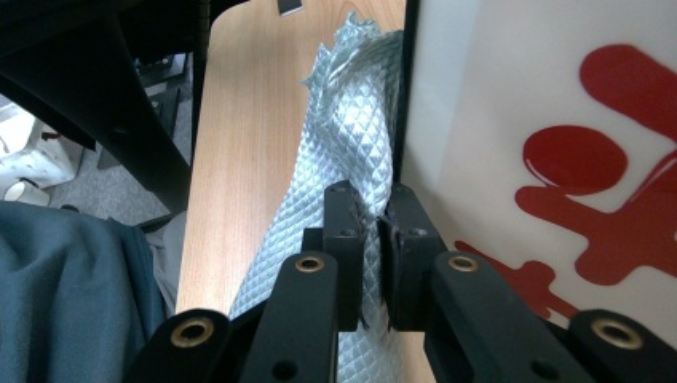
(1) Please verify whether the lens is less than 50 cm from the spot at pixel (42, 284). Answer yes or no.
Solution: yes
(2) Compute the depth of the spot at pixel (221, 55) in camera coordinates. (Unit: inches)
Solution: 11.4 in
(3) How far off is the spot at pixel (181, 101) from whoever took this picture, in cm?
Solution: 132.7 cm
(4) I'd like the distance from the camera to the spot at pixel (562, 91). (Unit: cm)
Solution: 6.4 cm
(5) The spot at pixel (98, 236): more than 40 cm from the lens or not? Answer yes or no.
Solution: no
